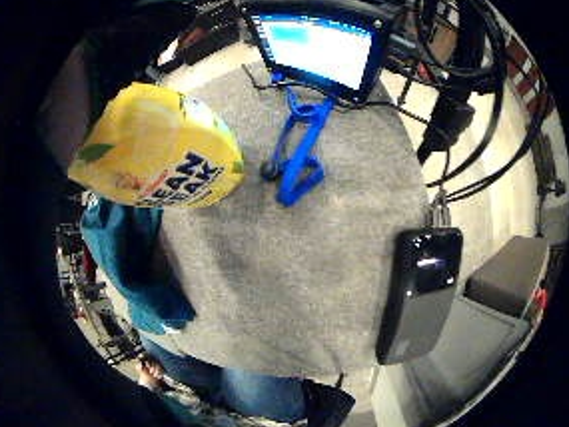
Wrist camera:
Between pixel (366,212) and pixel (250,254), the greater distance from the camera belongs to pixel (250,254).
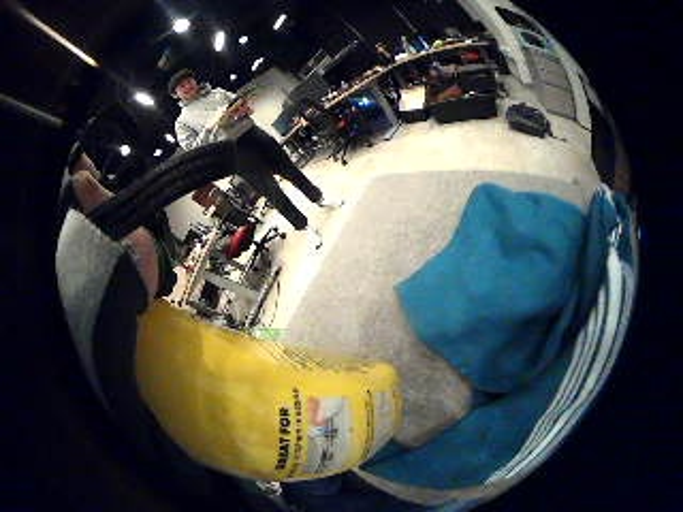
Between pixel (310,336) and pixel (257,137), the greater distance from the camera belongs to pixel (257,137).
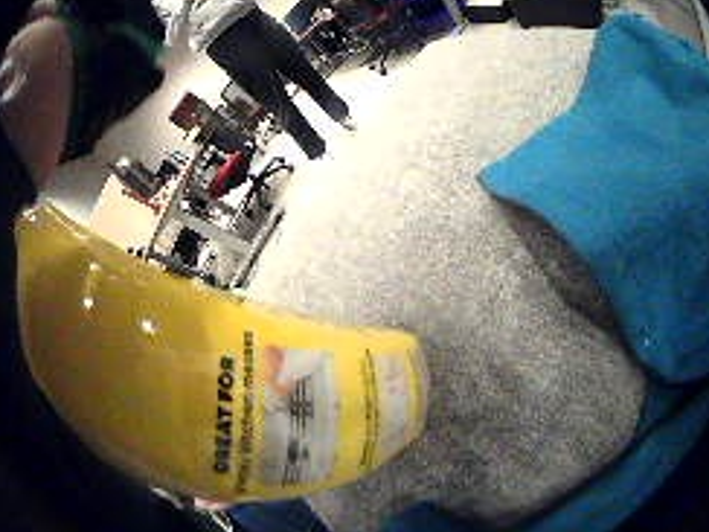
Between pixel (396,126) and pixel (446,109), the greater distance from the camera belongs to pixel (396,126).
